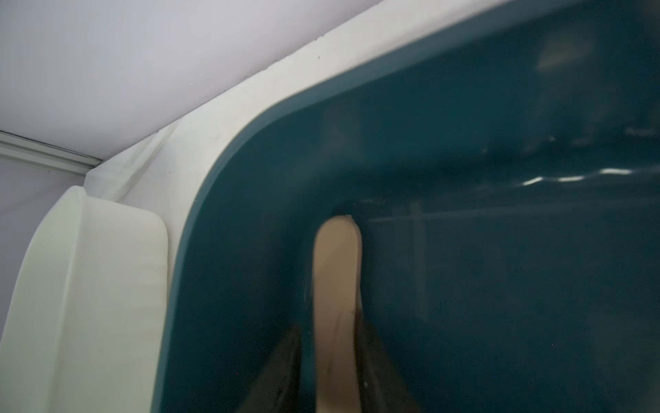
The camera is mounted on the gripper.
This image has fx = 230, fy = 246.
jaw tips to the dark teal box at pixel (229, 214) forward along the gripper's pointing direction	0.014 m.
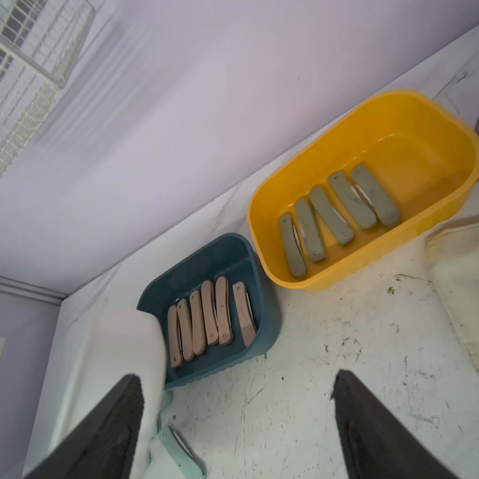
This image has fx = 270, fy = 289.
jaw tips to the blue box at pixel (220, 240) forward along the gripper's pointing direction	0.307 m.
